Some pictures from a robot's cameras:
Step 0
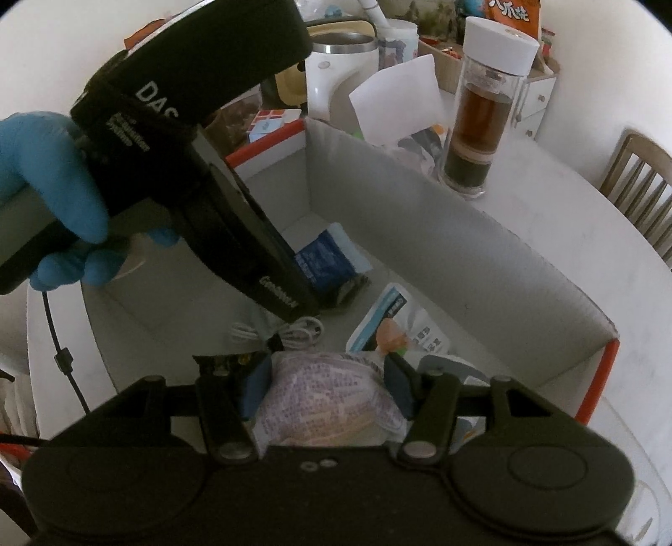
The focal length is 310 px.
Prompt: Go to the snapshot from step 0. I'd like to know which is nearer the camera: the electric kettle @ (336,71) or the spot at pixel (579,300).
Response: the spot at pixel (579,300)

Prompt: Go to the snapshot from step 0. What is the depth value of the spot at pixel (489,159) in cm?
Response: 27.2 cm

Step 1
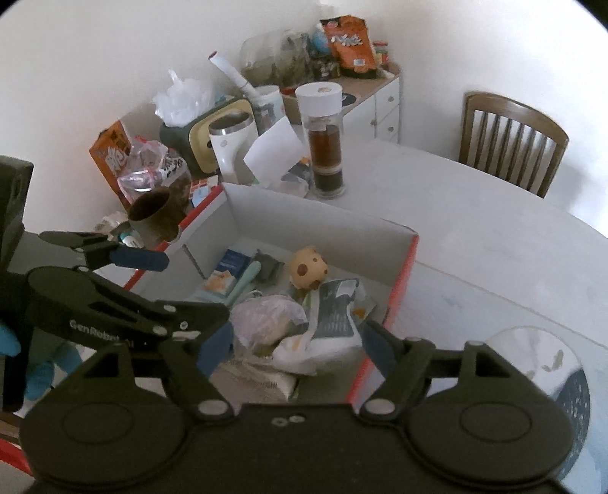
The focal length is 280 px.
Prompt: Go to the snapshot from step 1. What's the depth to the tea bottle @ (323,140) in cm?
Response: 39.9 cm

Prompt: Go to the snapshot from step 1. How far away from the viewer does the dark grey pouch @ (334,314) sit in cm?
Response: 24.9 cm

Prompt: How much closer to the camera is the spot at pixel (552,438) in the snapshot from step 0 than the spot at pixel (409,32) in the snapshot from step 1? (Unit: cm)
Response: 69.3 cm

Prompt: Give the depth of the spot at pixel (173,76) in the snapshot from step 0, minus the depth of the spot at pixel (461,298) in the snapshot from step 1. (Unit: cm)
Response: -24.8 cm

